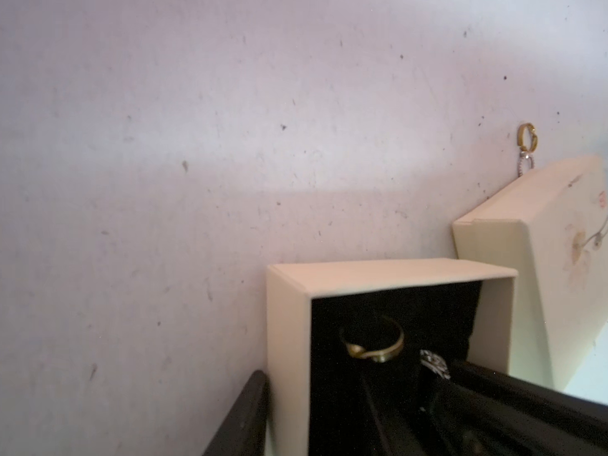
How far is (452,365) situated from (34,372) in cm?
13.1

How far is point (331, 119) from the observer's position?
0.107 metres

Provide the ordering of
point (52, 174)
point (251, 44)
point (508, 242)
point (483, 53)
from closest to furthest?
1. point (52, 174)
2. point (251, 44)
3. point (508, 242)
4. point (483, 53)

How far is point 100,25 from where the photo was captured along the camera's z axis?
0.075 metres

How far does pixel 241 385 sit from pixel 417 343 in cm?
6.8

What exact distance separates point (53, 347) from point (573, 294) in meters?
0.204

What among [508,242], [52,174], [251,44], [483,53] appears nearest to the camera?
[52,174]

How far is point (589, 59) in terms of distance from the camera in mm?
223

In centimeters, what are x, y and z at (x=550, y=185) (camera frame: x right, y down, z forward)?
(12.2, -2.0, 13.5)

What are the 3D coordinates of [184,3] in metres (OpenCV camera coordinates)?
(-0.035, -0.062, 0.084)

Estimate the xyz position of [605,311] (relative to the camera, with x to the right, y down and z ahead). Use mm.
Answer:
(169, 44, 152)

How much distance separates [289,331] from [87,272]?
0.182ft

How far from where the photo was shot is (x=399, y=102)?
0.405 ft

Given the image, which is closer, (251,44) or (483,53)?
(251,44)

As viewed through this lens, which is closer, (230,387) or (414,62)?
(230,387)

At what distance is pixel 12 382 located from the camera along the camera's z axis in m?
0.069

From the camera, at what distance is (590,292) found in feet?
0.463

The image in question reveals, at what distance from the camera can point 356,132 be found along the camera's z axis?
0.113m

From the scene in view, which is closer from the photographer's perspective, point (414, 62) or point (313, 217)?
point (313, 217)

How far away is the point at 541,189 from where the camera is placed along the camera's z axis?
0.136 metres

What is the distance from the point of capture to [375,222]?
0.119m

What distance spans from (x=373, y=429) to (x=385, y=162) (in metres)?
0.092

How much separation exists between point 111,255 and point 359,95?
0.330 ft
